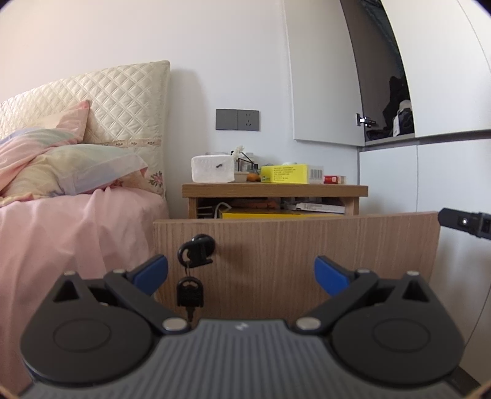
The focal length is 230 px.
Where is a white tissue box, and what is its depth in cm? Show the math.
Position in the image: (207, 168)
Opposite edges: (191, 168), (234, 168)
Size in pixels = 234 - 191 = 43 px
Actual size: about 9.0 cm
Depth = focal length * actual size / size in pixels = 230 * 9.0 / 43 = 48.1 cm
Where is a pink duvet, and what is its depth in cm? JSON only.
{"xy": [91, 234], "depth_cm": 22.5}
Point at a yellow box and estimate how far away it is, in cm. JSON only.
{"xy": [302, 173], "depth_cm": 45.4}
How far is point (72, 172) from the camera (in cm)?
35.5
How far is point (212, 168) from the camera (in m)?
0.47
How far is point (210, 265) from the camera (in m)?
0.22
